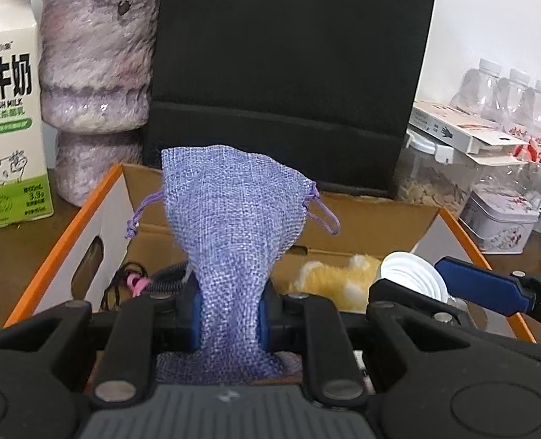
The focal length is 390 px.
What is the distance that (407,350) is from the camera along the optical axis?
75 mm

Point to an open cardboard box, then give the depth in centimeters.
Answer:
(67, 237), 22.8 centimeters

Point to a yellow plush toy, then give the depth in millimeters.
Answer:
[342,279], 266 millimeters

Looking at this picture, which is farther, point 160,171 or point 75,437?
point 160,171

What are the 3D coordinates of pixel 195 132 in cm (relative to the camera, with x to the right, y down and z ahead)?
(-7.0, -8.0, 34.9)

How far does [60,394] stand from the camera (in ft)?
0.177

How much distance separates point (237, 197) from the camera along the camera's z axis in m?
0.161

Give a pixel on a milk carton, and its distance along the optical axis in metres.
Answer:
(7, 118), 0.276 metres

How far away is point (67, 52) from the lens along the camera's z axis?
11.03 inches

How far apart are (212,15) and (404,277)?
0.860 feet

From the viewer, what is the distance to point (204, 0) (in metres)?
0.290

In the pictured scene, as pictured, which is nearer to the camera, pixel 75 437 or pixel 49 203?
pixel 75 437

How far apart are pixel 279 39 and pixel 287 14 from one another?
23 mm

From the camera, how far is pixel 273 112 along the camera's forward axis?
0.349m

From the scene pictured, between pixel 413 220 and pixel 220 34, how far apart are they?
0.255 metres

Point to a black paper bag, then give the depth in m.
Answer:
(295,45), 0.318 m

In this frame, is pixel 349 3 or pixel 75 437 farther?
pixel 349 3

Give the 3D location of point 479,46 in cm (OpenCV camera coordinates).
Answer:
(29.2, -22.4, 43.2)

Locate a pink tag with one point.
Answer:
(134, 284)

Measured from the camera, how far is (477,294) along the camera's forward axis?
0.167 metres

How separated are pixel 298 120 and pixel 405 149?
0.122 meters

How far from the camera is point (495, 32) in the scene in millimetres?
421

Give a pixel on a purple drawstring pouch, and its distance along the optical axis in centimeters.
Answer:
(233,211), 15.3 centimeters
